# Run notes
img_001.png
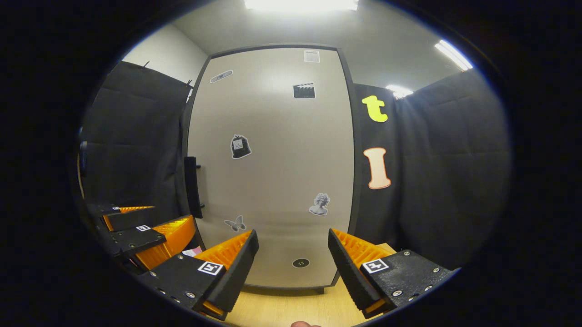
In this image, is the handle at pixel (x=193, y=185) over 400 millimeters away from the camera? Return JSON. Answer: {"value": false}
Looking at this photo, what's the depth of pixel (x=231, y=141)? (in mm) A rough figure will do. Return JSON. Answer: {"value_mm": 275}
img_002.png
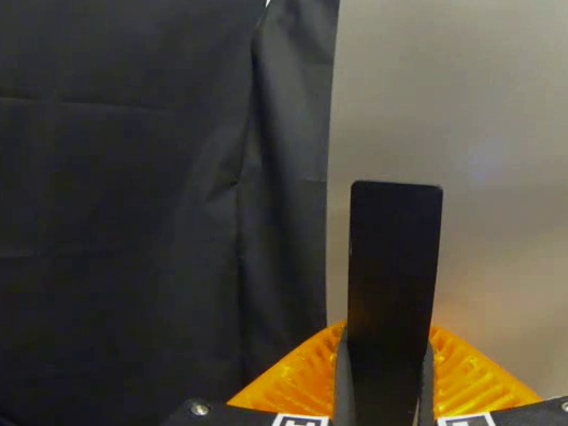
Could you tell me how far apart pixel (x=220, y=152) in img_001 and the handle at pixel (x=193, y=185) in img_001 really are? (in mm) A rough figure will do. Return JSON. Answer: {"value_mm": 100}
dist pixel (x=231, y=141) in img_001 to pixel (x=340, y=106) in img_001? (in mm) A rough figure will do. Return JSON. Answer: {"value_mm": 234}
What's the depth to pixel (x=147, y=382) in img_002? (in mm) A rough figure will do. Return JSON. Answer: {"value_mm": 640}
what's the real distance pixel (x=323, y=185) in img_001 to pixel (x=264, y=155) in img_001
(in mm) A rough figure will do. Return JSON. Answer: {"value_mm": 128}
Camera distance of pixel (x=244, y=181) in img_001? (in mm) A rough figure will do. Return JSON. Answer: {"value_mm": 278}
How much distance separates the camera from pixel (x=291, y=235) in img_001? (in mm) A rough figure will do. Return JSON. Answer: {"value_mm": 279}
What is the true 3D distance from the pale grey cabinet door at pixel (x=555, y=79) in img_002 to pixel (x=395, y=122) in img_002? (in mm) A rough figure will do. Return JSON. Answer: {"value_mm": 78}
